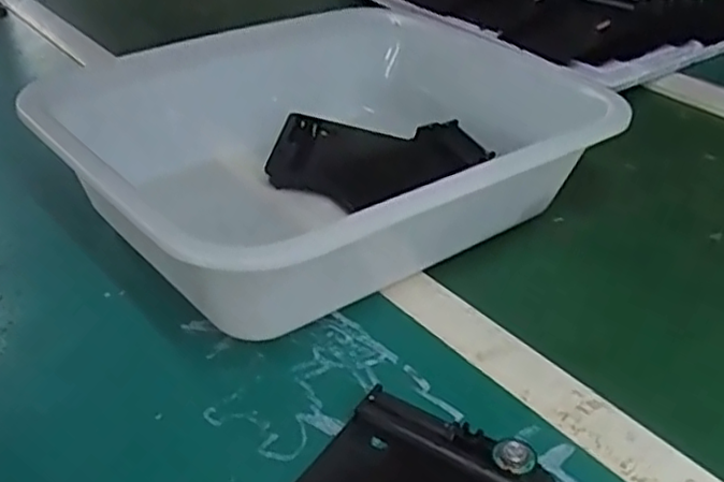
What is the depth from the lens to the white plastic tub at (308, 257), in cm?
54.2
